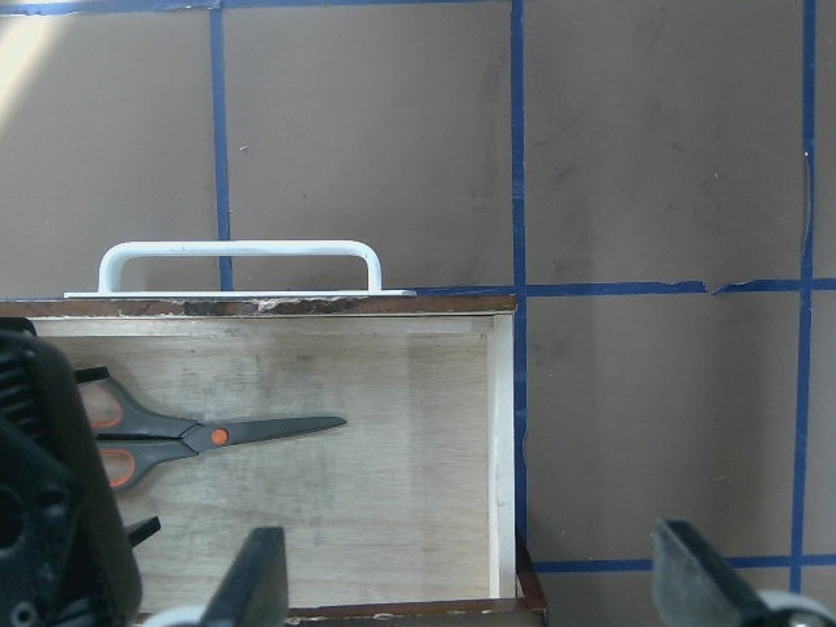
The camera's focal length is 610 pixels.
Input: fingertips to the small scissors, forward component along the approach axis only?
Output: Roughly 21.3 centimetres ahead of the tips.
Input: The small scissors on the left side of the tool?
Output: Yes.
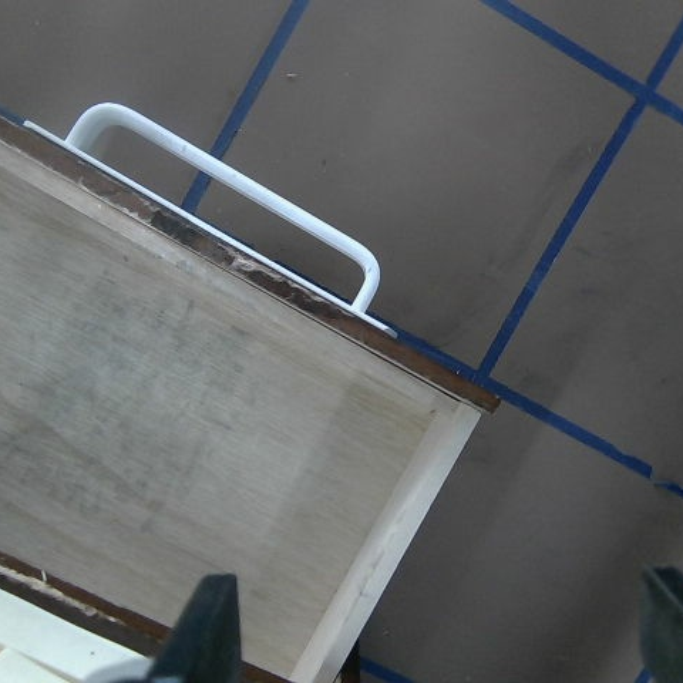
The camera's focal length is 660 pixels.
Input: fingertips to the white bar handle, forward component along the approach axis only?
Output: Roughly 16.8 centimetres ahead of the tips.
Input: The white bar handle on the left side of the tool?
Output: Yes.
